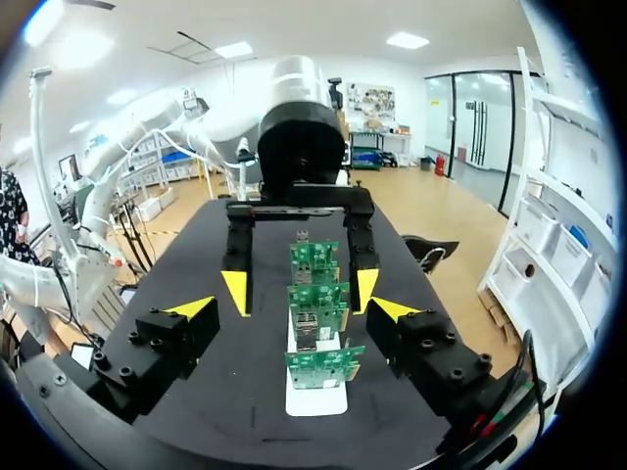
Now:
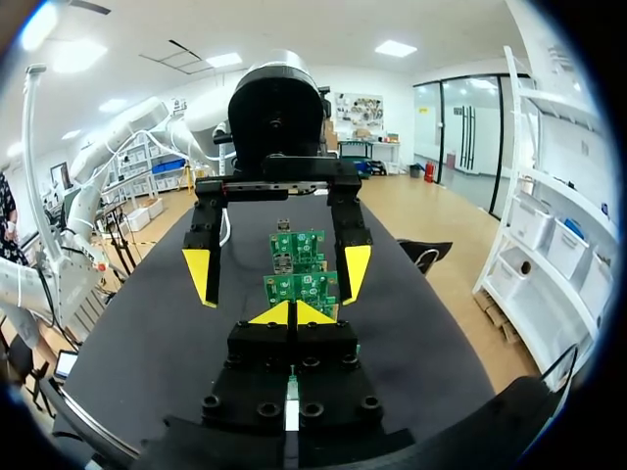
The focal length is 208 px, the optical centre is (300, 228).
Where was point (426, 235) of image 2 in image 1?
[434, 232]
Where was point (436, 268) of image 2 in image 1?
[442, 266]
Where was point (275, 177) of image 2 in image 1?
[299, 204]
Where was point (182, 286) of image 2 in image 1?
[202, 284]
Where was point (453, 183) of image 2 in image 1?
[463, 177]
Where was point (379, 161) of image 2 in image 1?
[390, 152]
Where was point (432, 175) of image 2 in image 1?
[443, 169]
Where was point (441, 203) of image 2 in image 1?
[450, 198]
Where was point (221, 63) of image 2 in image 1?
[231, 53]
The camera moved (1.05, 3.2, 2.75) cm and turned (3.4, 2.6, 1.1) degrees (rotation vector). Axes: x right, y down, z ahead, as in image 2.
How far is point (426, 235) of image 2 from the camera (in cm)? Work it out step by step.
In image 1: (434, 232)
Lens distortion: too large to triangulate
Depth ~ 190.5 cm
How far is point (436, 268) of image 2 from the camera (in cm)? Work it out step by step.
In image 1: (442, 266)
Lens distortion: too large to triangulate
Depth ~ 143.9 cm
